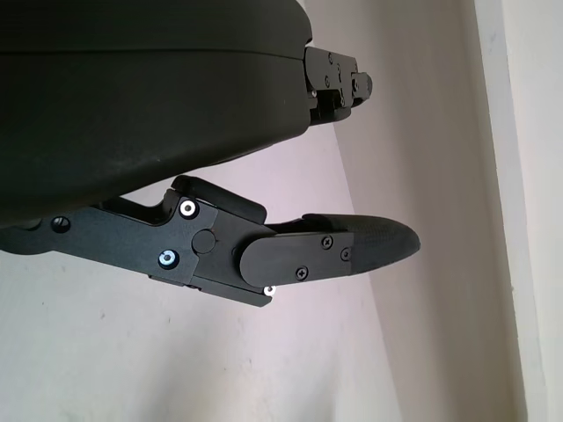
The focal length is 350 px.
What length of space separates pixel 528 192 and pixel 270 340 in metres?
0.254

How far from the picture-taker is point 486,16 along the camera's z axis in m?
0.257

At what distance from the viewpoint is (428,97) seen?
1.046 ft

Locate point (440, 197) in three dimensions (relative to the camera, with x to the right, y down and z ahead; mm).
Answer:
(159, -10, 342)

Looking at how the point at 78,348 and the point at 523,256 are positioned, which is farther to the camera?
the point at 523,256

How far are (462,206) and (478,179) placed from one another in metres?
0.030

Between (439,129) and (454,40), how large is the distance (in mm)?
76

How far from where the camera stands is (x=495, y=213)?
0.314 meters

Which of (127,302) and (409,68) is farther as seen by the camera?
(409,68)

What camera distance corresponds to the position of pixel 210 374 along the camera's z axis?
0.192m

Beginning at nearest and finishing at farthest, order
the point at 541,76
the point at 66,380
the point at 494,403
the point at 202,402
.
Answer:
the point at 66,380 < the point at 202,402 < the point at 541,76 < the point at 494,403

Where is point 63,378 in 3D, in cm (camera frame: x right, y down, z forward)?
(-8.5, 6.7, 13.3)

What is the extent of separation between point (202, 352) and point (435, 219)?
0.267 meters

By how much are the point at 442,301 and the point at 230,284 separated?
0.355 metres

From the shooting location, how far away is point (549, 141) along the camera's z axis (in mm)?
290

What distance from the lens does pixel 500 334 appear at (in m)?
0.349

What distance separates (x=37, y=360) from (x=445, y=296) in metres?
0.364

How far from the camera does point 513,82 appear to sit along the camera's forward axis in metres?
0.277

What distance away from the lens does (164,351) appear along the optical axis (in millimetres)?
172

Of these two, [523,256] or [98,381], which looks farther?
[523,256]

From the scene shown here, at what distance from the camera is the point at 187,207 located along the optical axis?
0.076 metres

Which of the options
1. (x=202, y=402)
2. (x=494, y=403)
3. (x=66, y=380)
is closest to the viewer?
(x=66, y=380)

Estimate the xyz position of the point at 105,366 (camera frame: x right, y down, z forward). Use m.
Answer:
(-0.075, 0.068, 0.147)
